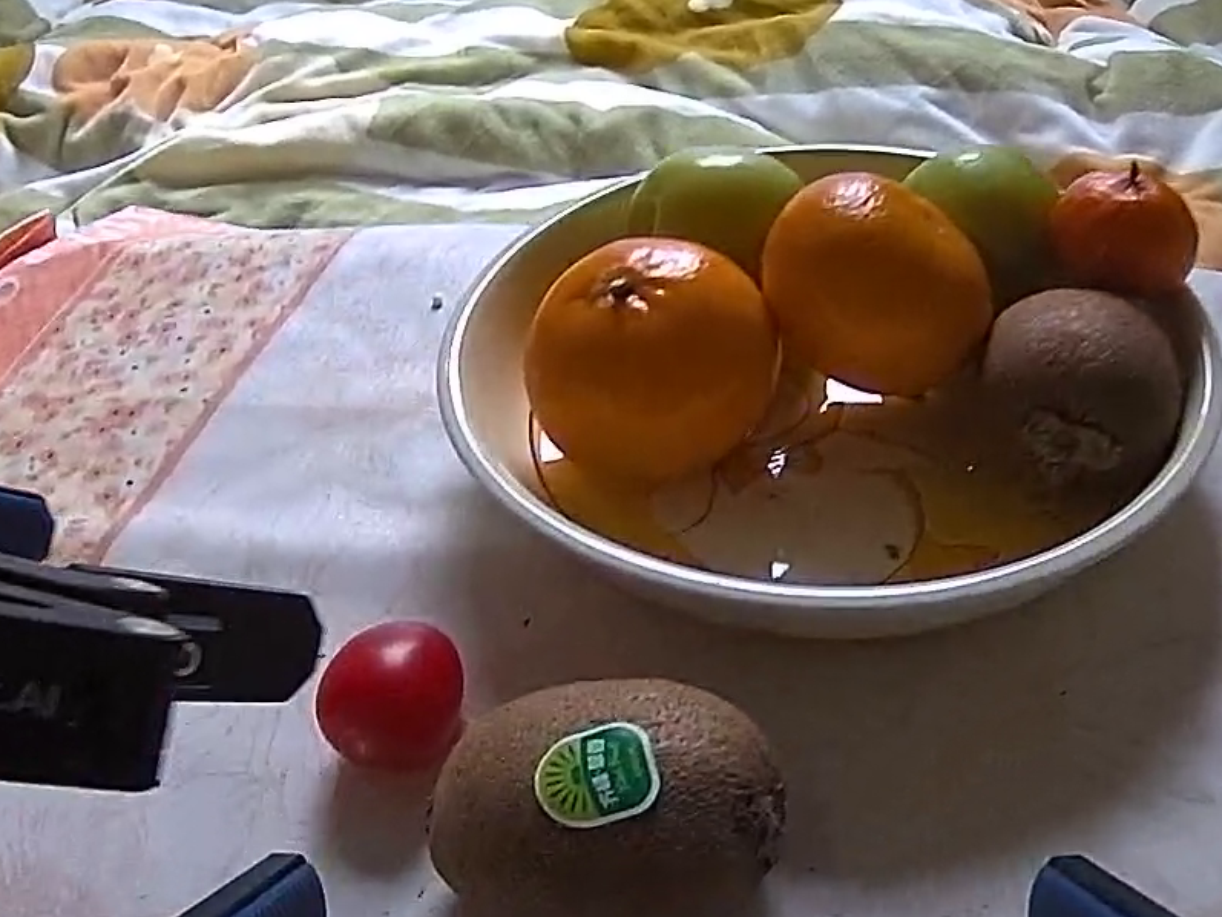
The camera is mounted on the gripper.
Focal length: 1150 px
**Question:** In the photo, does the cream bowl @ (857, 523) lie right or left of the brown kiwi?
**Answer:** left

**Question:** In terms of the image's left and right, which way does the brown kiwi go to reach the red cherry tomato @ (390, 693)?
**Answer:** left

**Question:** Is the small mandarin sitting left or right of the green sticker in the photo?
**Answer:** right

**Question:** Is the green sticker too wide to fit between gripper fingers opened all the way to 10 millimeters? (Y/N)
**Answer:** Y

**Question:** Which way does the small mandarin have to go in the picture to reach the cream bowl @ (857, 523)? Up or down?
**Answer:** down

